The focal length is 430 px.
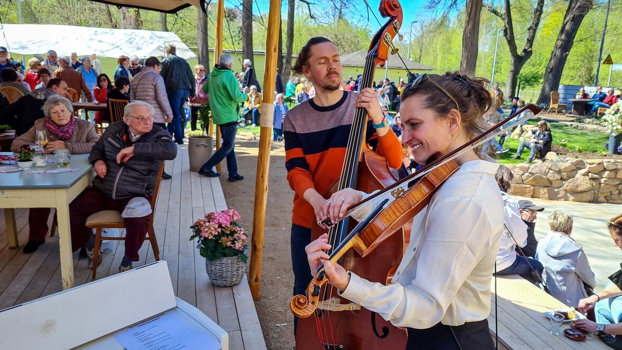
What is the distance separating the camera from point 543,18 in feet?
63.9

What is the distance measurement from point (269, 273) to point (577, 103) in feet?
58.9

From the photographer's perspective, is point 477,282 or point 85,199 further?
point 85,199

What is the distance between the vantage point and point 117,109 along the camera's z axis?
21.3ft

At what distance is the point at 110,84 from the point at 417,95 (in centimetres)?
882

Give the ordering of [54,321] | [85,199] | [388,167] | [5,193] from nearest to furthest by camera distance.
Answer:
[54,321] → [388,167] → [5,193] → [85,199]

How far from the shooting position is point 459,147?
42.3 inches

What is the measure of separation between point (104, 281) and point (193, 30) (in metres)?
29.3

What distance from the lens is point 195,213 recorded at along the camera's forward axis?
451 centimetres

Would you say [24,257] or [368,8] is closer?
[368,8]

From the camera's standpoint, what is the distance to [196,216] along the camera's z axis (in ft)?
14.5

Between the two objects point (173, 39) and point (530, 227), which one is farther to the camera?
point (173, 39)

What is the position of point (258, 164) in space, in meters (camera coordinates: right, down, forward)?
(-0.37, -0.07, 3.03)

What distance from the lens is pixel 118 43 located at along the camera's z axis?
13.4 m

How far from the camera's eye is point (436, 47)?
48.4 m

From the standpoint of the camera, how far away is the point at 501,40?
4129 centimetres

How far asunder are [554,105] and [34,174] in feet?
63.0

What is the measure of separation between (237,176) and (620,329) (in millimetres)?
5108

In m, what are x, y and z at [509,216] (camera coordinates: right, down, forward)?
(1.58, 0.33, 3.47)

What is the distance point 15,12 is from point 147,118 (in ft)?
90.4

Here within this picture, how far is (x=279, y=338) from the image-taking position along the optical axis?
2921 mm

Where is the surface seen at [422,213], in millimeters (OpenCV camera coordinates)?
(308, 106, 1208)

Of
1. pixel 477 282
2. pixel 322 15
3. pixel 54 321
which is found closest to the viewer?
pixel 477 282
